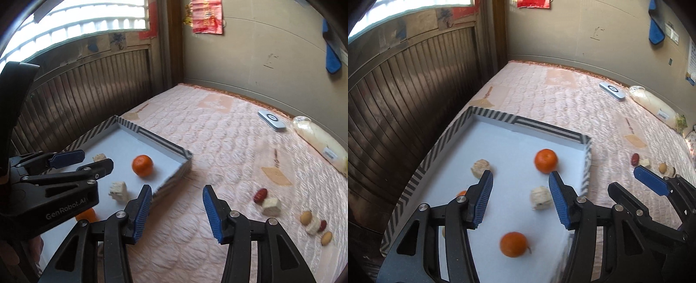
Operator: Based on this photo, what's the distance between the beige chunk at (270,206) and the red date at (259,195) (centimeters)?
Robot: About 2.7 cm.
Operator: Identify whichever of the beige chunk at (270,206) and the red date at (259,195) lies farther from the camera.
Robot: The red date.
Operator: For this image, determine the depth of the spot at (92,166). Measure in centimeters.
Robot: About 11.3 cm.
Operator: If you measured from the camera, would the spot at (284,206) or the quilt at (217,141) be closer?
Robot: The spot at (284,206).
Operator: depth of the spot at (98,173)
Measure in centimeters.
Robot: About 11.5 cm.
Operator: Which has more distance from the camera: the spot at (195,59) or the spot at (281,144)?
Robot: The spot at (195,59).
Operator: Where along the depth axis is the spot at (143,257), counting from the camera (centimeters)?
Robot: About 12.6 cm.
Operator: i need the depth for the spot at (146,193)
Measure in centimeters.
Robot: About 10.2 cm.
